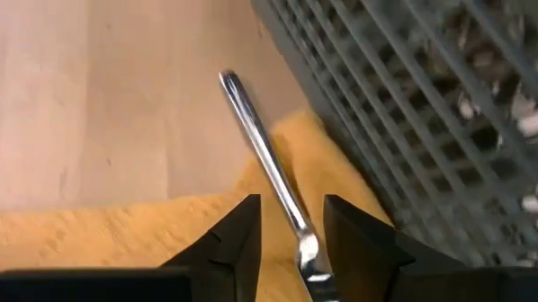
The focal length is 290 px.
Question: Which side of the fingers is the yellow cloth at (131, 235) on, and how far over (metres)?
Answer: left by 0.08 metres

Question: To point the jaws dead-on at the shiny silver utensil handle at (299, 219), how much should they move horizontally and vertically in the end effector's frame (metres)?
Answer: right by 0.01 metres, down by 0.03 metres

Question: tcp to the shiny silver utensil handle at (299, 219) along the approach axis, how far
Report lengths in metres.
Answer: ~0.04 metres

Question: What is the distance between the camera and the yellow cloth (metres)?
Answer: ~0.16 metres

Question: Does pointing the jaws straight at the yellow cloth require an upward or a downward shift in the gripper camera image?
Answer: down

